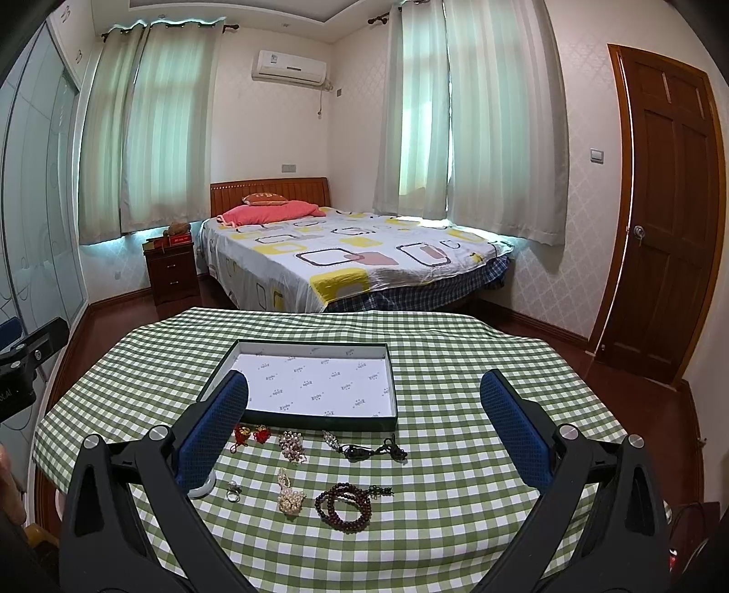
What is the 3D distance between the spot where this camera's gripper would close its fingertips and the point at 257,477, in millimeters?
313

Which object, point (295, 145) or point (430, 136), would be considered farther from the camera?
point (295, 145)

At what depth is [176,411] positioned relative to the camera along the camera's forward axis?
391 mm

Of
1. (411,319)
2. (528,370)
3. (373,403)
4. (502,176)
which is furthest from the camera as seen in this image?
(502,176)

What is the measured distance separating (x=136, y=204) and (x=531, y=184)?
3.05 m

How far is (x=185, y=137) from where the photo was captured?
1.90m

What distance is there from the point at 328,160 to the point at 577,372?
10.411 ft

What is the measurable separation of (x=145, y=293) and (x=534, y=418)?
2946mm

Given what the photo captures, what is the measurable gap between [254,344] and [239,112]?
2753 millimetres

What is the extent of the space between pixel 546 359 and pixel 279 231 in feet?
5.29

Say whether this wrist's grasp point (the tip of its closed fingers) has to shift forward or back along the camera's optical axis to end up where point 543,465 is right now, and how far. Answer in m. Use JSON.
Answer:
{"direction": "back", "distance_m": 0.070}

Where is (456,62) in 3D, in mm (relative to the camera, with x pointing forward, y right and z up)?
(1486, 686, 1741)

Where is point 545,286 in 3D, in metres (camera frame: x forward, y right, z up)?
(1.586, 1.192, 0.055)

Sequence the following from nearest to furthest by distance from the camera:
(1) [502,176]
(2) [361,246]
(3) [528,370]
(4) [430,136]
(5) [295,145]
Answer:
(3) [528,370], (2) [361,246], (1) [502,176], (4) [430,136], (5) [295,145]

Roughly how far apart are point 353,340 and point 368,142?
2470 mm

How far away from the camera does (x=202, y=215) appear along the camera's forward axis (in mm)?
2224

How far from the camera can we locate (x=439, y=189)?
1973mm

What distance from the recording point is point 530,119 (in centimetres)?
128.4

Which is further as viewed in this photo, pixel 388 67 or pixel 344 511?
pixel 388 67

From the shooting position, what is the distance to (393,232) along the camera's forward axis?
1.72 meters

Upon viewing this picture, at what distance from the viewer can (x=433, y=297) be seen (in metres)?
1.25

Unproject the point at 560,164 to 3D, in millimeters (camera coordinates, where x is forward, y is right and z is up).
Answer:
(1248, 1173, 779)

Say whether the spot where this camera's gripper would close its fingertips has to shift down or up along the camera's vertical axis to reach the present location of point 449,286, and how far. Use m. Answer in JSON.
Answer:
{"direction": "up", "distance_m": 0.075}

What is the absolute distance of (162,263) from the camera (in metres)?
1.88

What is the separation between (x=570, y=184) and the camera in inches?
50.61

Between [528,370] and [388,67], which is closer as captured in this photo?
[528,370]

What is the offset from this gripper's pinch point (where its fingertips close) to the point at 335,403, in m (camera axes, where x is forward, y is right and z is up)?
(0.328, -0.052, -0.151)
